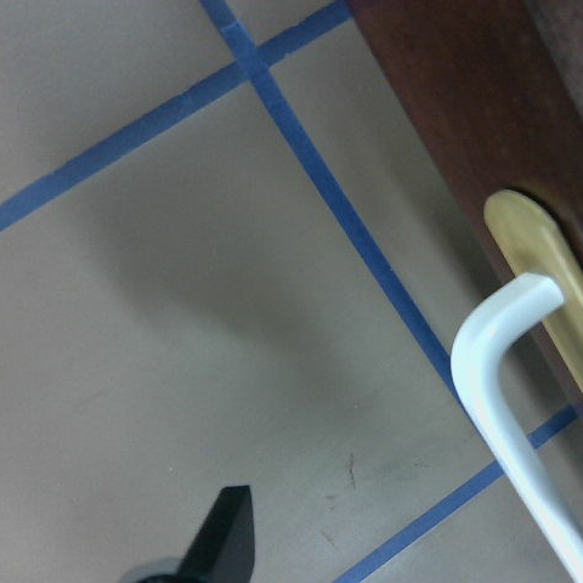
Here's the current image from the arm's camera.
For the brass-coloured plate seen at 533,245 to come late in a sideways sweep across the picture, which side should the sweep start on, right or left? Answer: Left.
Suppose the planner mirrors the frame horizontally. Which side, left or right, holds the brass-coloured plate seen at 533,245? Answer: Left.
